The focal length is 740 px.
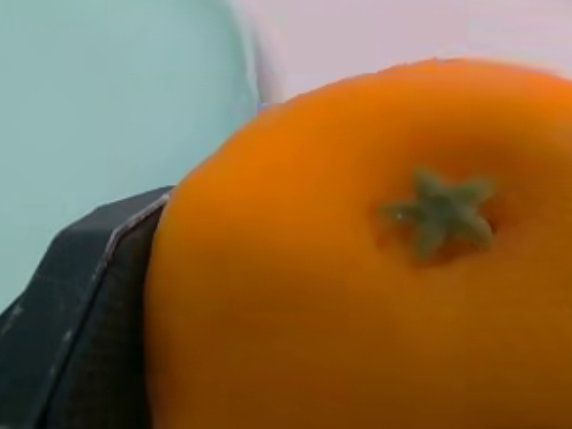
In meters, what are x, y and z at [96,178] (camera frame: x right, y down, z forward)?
(-0.050, -0.010, 0.202)

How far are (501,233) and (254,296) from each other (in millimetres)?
24

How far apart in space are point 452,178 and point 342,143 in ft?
0.039

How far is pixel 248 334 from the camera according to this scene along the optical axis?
0.230 ft

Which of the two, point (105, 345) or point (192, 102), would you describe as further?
point (192, 102)

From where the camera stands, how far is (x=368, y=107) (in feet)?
0.257

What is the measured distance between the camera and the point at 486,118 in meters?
0.074

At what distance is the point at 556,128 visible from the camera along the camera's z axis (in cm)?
7.2

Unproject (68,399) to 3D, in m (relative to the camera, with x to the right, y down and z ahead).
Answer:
(-0.018, 0.015, 0.063)

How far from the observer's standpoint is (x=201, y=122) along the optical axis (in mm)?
211

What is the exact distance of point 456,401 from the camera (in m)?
0.063

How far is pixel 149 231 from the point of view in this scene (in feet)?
0.276

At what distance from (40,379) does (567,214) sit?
0.160 ft

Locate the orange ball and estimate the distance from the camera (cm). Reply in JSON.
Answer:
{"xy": [447, 341], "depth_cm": 6.5}

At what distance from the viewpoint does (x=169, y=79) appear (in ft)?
0.736

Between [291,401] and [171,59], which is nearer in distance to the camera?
[291,401]

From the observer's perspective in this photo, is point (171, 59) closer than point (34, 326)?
No

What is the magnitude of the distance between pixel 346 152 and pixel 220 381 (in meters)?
0.025
